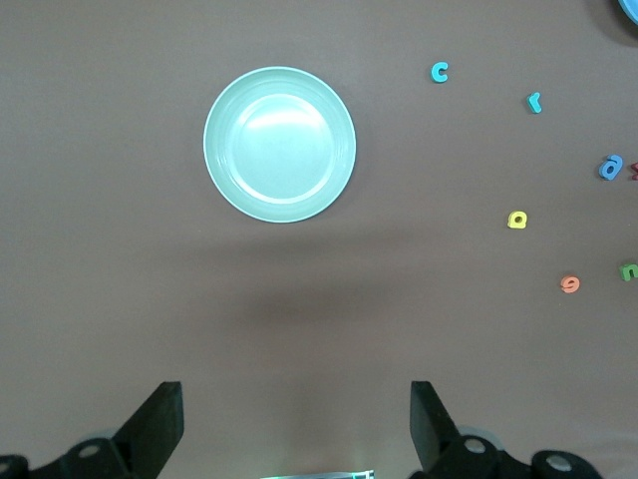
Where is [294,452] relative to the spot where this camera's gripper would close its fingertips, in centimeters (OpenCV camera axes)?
(-3.5, 28.1, 46.7)

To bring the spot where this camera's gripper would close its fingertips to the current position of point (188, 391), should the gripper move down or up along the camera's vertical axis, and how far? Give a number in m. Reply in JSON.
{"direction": "down", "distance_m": 0.167}

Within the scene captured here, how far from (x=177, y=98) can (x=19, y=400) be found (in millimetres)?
516

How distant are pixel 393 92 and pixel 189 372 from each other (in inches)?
19.85

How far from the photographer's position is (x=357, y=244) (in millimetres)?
559

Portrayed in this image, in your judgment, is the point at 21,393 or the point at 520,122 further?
the point at 21,393

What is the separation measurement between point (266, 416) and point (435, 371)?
0.911 feet

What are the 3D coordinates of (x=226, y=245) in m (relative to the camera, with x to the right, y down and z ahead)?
(-0.135, 0.003, 0.549)

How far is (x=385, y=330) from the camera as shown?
59.1 cm

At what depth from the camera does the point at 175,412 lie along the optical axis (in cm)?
14.5

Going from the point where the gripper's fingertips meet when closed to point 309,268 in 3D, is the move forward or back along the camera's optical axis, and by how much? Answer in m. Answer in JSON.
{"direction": "forward", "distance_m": 0.399}

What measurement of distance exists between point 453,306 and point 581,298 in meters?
0.206

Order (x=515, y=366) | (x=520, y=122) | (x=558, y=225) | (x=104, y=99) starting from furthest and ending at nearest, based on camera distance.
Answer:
(x=515, y=366) > (x=558, y=225) > (x=520, y=122) > (x=104, y=99)

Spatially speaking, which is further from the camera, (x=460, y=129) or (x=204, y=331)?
(x=204, y=331)

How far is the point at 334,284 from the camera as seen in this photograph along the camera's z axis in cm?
57.0

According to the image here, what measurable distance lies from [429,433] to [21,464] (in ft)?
0.372

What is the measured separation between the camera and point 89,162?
1.685ft

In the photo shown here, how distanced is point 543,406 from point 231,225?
0.586 m

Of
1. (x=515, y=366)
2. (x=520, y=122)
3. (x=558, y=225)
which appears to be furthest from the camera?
(x=515, y=366)

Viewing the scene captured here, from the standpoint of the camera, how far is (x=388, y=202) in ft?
1.796

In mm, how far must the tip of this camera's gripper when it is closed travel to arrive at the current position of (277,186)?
394

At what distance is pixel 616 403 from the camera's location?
0.643 meters

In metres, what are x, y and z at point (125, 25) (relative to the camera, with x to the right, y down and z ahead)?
(-0.247, -0.274, 0.480)

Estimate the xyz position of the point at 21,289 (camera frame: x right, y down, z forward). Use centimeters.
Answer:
(-43.0, 6.6, 54.8)

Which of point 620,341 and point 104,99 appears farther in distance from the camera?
point 620,341

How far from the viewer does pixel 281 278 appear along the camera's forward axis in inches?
22.22

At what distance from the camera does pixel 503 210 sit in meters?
0.559
